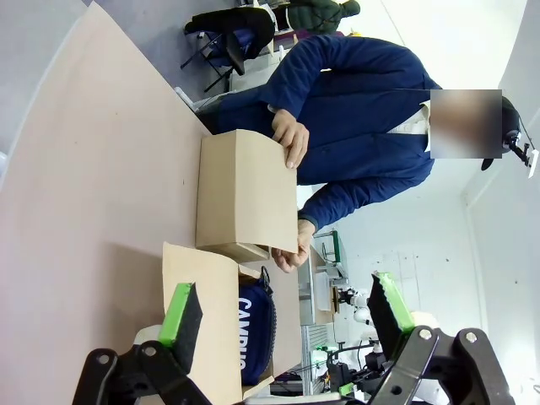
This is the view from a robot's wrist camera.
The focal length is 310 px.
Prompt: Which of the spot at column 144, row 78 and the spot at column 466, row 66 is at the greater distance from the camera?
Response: The spot at column 466, row 66.

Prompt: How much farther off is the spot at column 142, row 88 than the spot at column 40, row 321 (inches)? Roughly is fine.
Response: Around 9 inches.

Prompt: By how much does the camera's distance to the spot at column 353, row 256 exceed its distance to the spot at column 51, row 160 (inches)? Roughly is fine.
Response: Around 146 inches.

